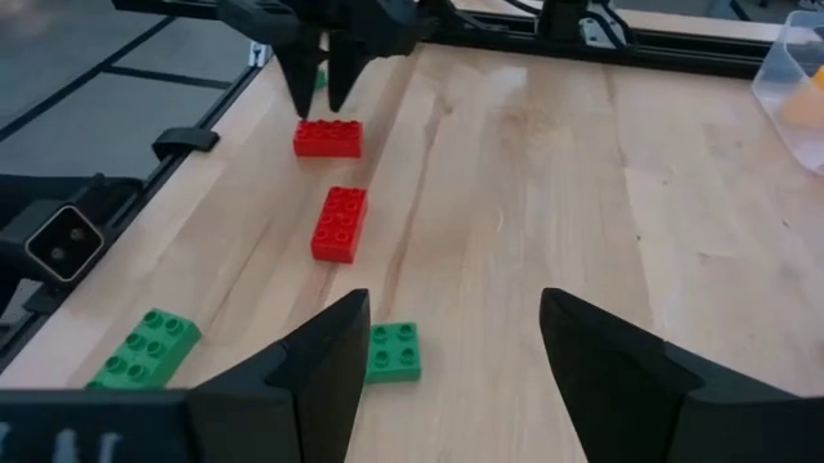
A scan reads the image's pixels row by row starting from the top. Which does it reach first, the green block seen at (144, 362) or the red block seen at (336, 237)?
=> the red block
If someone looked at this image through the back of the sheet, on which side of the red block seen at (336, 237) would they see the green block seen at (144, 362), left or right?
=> right
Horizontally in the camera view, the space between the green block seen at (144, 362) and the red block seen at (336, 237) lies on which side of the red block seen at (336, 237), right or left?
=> left
